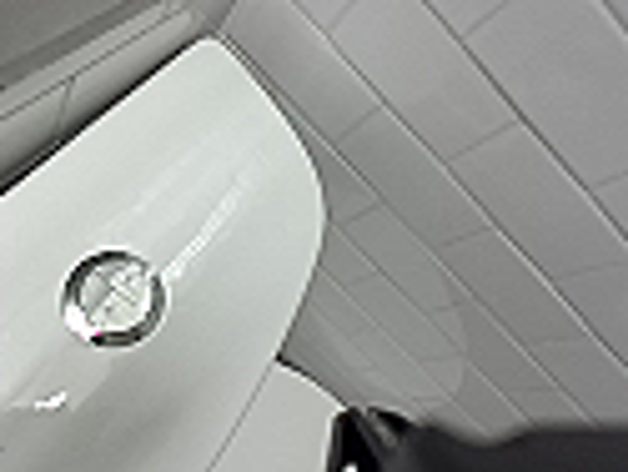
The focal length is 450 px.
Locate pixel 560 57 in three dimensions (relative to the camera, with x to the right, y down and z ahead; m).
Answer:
(0.166, -0.121, 0.323)

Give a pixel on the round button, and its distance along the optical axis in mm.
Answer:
(113, 298), 257 mm

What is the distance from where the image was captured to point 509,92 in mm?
351

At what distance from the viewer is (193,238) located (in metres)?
0.298

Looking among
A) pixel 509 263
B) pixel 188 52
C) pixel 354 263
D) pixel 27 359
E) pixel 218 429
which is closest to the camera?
pixel 27 359

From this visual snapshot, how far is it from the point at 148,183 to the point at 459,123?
0.252 m

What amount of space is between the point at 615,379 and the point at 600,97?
30.7 cm

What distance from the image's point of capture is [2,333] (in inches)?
8.60

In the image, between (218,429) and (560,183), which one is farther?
(560,183)

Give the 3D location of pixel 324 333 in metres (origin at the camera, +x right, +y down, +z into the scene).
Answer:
(0.015, 0.153, 0.703)

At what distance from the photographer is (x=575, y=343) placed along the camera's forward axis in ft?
1.557

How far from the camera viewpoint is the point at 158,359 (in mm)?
259

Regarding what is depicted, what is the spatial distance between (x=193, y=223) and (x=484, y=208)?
0.867 ft

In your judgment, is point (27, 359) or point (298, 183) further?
point (298, 183)

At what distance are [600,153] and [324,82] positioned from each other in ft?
0.740

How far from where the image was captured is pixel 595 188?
1.202ft

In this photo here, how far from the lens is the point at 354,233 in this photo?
1.710ft

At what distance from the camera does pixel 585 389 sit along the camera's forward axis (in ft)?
1.680
